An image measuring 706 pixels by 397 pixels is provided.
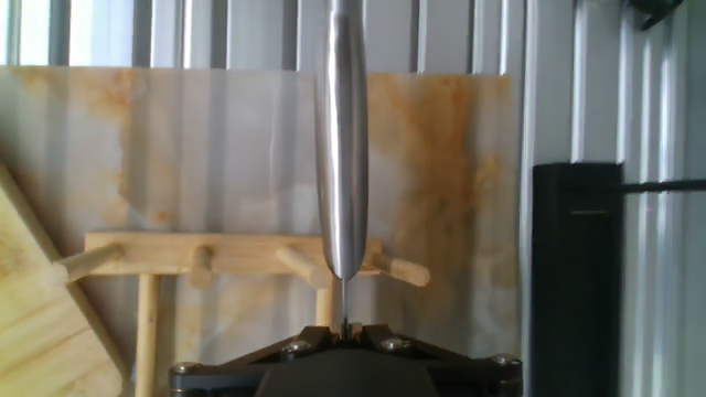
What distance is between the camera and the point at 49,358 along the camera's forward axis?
0.241 meters

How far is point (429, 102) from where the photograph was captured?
1.044 ft

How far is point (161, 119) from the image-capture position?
0.893ft

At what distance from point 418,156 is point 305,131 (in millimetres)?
74

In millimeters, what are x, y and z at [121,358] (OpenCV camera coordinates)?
(-122, 86, 260)

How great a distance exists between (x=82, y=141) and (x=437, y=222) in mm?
208

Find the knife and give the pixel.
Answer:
(342, 143)

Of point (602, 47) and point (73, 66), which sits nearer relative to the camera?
point (73, 66)

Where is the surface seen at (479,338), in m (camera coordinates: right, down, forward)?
(0.081, 0.095, 0.328)

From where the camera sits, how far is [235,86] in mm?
284

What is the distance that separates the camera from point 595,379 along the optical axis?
1.099 ft

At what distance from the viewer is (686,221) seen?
14.98 inches

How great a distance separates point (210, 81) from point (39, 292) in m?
0.137

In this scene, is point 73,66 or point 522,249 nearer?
point 73,66

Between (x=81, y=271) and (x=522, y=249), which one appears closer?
(x=81, y=271)

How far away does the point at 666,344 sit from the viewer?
37.5 centimetres

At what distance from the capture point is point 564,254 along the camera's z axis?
1.074 ft

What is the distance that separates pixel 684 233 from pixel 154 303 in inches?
14.76
